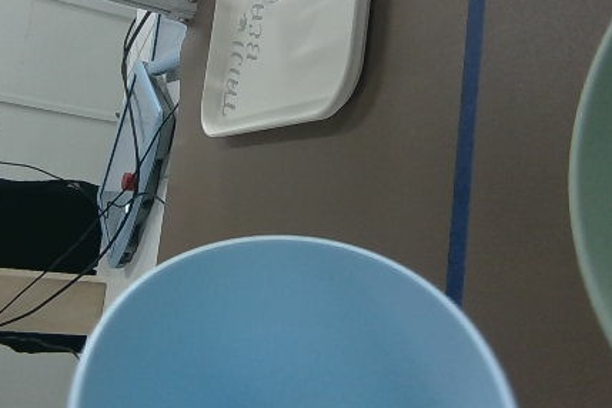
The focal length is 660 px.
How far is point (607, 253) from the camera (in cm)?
16.0
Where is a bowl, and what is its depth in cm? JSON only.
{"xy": [256, 347], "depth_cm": 18.6}
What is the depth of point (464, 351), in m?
0.150
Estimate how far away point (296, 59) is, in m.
0.438
